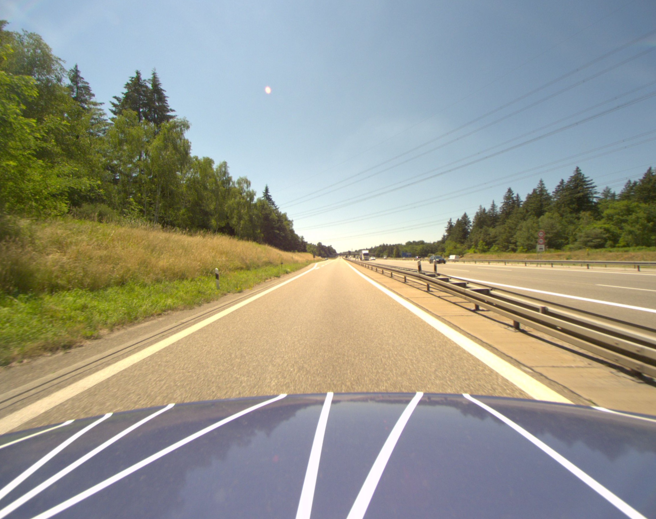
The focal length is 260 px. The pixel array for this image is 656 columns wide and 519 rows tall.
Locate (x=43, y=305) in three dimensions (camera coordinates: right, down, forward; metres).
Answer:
(-6.25, 1.01, 5.86)

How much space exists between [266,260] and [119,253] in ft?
51.0

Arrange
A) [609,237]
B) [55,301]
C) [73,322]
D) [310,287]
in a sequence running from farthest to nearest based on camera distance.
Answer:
[609,237] → [310,287] → [55,301] → [73,322]

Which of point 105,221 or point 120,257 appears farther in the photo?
point 105,221

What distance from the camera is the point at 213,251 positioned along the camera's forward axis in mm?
17391

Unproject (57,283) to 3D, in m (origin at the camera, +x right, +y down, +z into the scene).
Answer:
(-6.76, 0.59, 6.67)

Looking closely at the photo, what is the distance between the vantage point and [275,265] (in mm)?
27923

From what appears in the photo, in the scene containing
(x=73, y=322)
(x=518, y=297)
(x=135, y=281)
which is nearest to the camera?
(x=73, y=322)

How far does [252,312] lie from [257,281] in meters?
8.21

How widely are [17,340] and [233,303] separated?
579cm

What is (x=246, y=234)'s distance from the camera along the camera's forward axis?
181 ft

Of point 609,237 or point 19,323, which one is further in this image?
point 609,237

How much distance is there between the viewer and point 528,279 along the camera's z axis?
639 inches

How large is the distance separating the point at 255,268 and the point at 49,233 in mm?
13806

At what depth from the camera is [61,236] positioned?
8389 millimetres

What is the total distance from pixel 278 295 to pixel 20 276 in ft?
24.7

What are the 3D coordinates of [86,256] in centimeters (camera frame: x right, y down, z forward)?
(-714, -8, 787)

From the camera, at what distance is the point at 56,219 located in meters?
11.6

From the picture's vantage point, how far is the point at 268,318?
24.4ft

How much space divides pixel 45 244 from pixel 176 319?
4344 millimetres

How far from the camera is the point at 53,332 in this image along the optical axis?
5.07m

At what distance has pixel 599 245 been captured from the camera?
235 ft

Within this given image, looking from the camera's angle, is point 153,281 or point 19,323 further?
point 153,281
